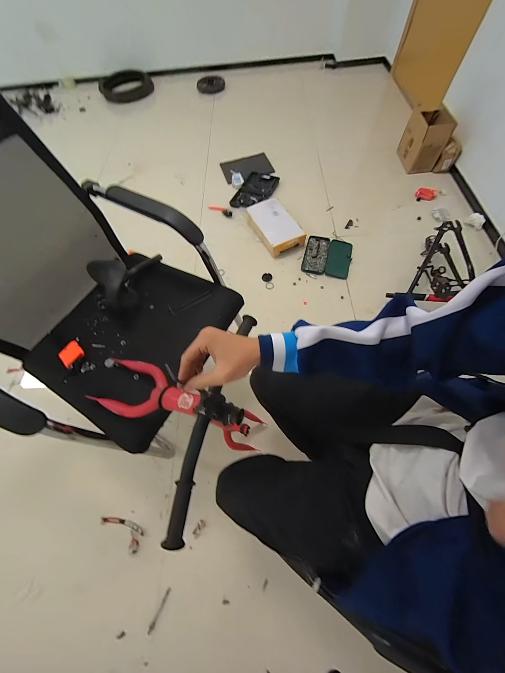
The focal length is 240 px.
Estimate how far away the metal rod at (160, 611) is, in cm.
75.0
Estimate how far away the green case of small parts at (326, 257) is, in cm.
130.9
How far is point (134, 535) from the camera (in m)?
0.83
